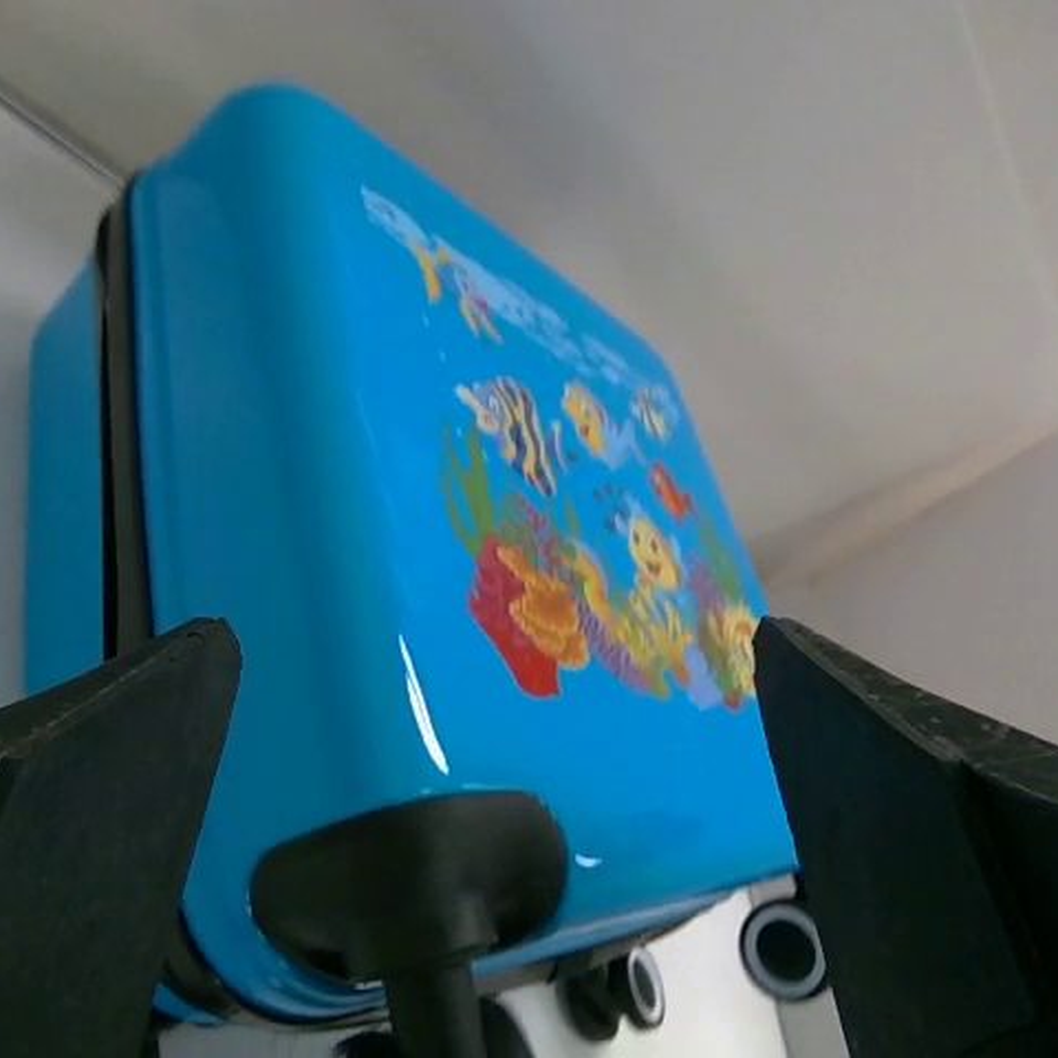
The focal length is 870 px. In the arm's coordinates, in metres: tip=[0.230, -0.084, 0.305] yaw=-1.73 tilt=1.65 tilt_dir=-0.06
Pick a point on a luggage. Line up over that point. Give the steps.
Luggage: pixel (369, 486)
Where the gripper would land: (209, 801)
Gap right in the image ~ 0.020 m
Gap up in the image ~ 0.121 m
Image right, in the arm's axes = (cos(yaw), sin(yaw)) = (cos(-1.73), sin(-1.73)) = (-0.159, -0.987)
Image up, in the arm's axes = (-sin(yaw), cos(yaw)) = (0.987, -0.159)
Move = gap right * image right + gap up * image up = 0.020 * (-0.159, -0.987) + 0.121 * (0.987, -0.159) = (0.116, -0.039) m
Goal = tip + move = (0.230, -0.084) + (0.116, -0.039) = (0.346, -0.123) m
Length of the move = sqrt(0.116**2 + (-0.039)**2) = 0.122 m
Lined up already (within 0.02 m)? 0.122 >= 0.02, so no
